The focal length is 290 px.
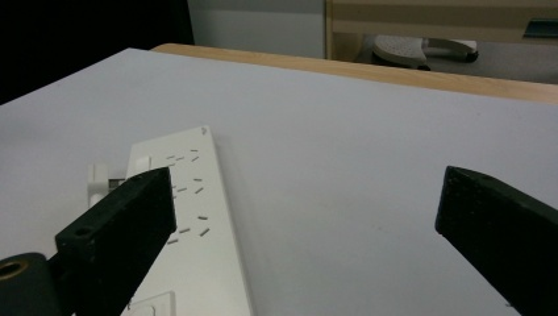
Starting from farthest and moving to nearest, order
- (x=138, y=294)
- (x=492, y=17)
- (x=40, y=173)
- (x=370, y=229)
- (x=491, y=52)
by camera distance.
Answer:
(x=491, y=52)
(x=492, y=17)
(x=40, y=173)
(x=370, y=229)
(x=138, y=294)

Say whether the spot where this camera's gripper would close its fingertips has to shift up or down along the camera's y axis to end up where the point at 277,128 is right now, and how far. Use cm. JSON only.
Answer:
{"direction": "up", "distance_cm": 4.1}

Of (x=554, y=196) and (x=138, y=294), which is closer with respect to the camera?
(x=138, y=294)

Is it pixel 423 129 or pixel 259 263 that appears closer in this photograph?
pixel 259 263

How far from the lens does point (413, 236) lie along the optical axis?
210 millimetres

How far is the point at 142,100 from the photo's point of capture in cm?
43.2

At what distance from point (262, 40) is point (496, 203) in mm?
1642

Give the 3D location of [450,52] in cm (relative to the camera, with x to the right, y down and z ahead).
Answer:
(103.9, -63.8, 171.3)

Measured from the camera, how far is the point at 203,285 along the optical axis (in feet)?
0.574

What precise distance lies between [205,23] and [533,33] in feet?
4.993

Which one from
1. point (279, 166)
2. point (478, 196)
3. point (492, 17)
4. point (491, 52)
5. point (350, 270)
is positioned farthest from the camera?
point (491, 52)

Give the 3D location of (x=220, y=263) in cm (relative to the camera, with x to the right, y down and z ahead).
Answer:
(-3.8, 6.9, 18.4)

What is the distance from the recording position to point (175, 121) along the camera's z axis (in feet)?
1.221

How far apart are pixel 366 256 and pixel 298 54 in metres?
1.477

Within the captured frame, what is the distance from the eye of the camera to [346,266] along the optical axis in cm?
19.8

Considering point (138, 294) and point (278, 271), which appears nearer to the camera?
point (138, 294)

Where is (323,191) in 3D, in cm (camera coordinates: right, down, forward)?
(3.9, 3.0, 25.4)

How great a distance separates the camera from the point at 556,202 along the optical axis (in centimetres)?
21.8

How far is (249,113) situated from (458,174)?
0.303m

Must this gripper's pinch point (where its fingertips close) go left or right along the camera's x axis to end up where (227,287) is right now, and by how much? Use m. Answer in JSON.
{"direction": "left", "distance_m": 0.040}

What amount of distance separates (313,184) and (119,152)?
9.20 inches

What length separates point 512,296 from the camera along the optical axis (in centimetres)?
7.0

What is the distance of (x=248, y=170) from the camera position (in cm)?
28.6

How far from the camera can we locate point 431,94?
357mm

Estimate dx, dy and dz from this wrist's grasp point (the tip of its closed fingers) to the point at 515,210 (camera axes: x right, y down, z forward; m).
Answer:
(0.048, 0.006, -0.044)

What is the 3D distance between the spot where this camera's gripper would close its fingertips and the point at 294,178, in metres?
0.159

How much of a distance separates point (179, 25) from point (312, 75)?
132.6 cm
